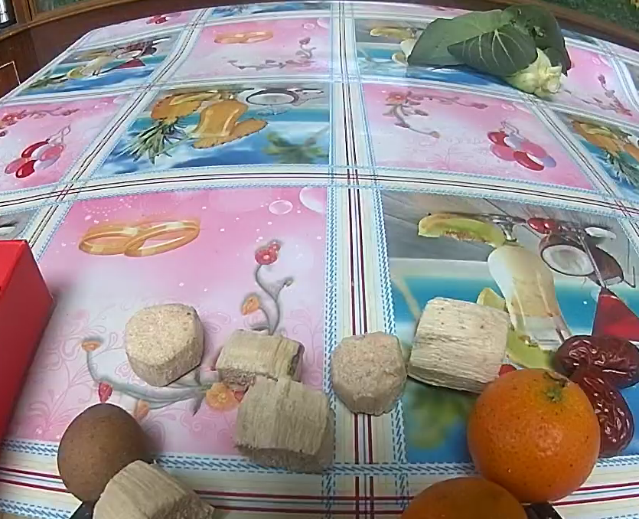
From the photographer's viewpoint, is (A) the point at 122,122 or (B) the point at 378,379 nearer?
(B) the point at 378,379

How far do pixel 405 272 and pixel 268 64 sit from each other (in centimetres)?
26.3

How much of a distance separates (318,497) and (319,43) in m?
0.391

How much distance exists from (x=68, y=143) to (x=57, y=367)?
18.6 cm

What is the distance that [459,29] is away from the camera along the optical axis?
0.357 meters

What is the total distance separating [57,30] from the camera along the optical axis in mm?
1062

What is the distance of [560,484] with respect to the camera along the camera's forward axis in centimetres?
9.1

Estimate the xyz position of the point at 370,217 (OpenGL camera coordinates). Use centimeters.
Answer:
(2.1, 1.8, -19.7)

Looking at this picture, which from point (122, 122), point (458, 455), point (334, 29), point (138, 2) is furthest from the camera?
point (138, 2)

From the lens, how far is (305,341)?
14.8cm

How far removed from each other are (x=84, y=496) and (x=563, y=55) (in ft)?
1.392

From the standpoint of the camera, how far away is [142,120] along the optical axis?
28.3 centimetres

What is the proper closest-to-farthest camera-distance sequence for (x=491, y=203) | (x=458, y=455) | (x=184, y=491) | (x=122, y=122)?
(x=184, y=491) < (x=458, y=455) < (x=491, y=203) < (x=122, y=122)

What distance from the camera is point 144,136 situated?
265 mm

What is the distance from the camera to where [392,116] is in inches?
11.05

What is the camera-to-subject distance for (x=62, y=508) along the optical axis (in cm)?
10.2

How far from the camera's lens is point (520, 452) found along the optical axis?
0.305 feet

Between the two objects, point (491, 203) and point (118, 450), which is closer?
point (118, 450)

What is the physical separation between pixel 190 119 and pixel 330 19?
226 millimetres

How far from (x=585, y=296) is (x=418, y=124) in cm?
14.9

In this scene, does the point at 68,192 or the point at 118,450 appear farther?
the point at 68,192

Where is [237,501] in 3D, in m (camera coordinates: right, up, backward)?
(-0.021, -0.060, -0.107)

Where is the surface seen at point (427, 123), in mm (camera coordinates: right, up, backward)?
(64, 85, -276)
